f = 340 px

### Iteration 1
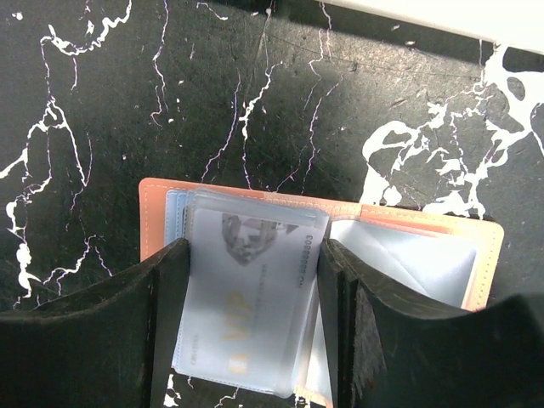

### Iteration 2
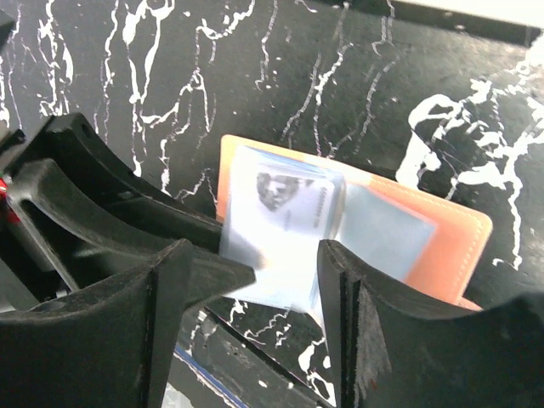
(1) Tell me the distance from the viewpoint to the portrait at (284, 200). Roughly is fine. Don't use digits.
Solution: one hundred eighty-two millimetres
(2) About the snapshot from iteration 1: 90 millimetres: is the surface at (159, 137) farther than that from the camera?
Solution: yes
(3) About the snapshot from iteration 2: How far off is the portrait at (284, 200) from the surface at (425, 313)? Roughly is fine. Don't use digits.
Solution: one hundred twenty-three millimetres
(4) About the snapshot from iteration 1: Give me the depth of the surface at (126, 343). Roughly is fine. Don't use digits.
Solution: seventy-five millimetres
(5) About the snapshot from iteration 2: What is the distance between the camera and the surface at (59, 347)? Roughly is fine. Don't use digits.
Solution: fifty-two millimetres
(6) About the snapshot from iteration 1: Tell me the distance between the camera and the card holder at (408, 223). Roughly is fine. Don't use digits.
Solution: one hundred forty-four millimetres
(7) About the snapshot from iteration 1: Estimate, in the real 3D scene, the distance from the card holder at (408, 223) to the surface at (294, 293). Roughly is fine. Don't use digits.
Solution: fifty-eight millimetres
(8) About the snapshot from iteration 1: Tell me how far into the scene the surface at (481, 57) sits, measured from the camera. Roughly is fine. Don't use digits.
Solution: one hundred twenty-one millimetres
